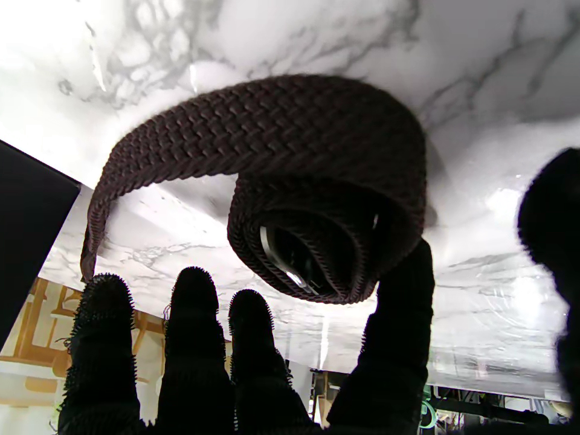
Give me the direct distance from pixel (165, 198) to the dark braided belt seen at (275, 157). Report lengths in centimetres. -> 10.7 centimetres
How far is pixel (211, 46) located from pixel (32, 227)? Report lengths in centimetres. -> 12.9 centimetres
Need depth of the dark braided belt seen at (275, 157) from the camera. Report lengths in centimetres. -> 8.8 centimetres
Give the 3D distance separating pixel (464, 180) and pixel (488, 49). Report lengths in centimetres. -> 5.6 centimetres
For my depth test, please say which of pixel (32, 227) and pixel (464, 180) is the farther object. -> pixel (32, 227)
